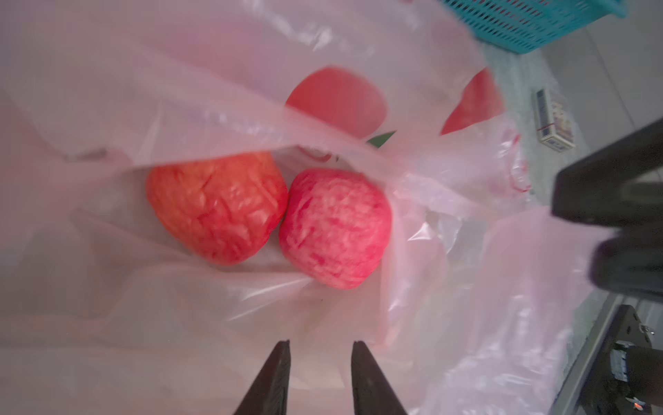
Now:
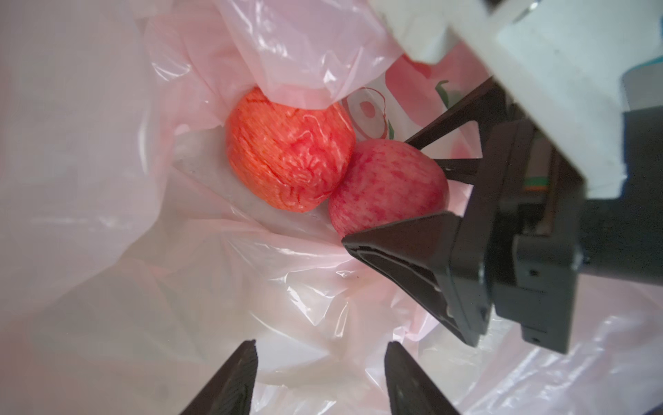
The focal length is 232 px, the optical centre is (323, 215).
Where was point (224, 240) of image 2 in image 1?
[169, 288]
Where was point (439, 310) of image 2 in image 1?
moved
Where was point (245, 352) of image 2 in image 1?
on the gripper
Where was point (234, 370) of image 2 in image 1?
on the gripper
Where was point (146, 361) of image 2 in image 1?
out of view
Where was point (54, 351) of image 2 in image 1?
out of view
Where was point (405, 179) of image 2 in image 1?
moved
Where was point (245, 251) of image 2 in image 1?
[194, 295]
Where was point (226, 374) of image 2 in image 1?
on the gripper
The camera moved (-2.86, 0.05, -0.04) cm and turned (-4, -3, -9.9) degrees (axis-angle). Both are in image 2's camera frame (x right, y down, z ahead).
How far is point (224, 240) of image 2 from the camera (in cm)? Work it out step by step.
Same point in image 1: (169, 288)
Lens distortion: small
Without the rotation = (169, 288) rotated by (4, 3, 9.9) degrees = (180, 244)
Disparity in x = 180 - 224 = -44 px
Pixels from centre = 180 - 323 = -143 px
Depth = (focal length * move right - pixels from centre * move ahead) / disparity = (232 * (-2.86) - (-143) * (-0.04)) / (-44) = (-663.52 - 5.72) / (-44) = -669.24 / (-44) = 15.2 cm
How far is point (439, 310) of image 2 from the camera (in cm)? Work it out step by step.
Same point in image 1: it moved, so can't triangulate
Depth by eye: about 11.9 cm
